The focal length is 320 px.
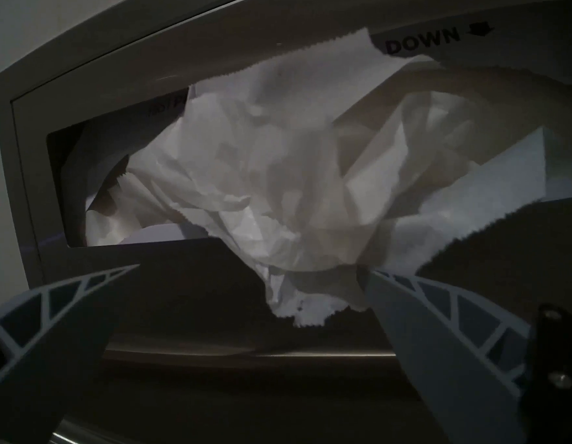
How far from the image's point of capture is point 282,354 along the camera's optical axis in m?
0.17

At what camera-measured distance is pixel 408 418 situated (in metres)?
0.16

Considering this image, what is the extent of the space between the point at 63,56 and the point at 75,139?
5.4 centimetres

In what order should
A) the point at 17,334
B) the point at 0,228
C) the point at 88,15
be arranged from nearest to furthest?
the point at 17,334, the point at 88,15, the point at 0,228

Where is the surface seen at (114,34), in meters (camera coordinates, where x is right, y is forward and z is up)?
(-0.094, 0.150, 0.103)

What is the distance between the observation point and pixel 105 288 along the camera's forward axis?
0.09 m

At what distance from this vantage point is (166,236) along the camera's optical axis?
0.575 feet

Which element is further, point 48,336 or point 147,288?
point 147,288

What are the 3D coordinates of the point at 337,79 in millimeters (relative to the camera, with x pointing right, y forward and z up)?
(22, 124, 57)

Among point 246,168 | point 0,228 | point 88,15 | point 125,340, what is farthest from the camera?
point 0,228

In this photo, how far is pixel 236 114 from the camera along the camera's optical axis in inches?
4.84

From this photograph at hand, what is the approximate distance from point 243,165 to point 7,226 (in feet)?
0.76

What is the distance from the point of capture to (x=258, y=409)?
17.9 centimetres

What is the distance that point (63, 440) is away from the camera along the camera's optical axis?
150mm

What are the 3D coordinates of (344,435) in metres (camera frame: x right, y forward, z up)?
(0.032, 0.167, -0.114)

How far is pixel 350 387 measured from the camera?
163mm

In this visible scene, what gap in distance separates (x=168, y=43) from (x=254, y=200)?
3.82 inches

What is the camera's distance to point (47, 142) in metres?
0.18

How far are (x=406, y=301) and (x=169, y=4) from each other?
167 mm

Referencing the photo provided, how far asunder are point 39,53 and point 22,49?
1.26 inches

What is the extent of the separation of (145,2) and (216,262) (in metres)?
0.14

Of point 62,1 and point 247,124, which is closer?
point 247,124

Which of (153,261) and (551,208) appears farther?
(153,261)
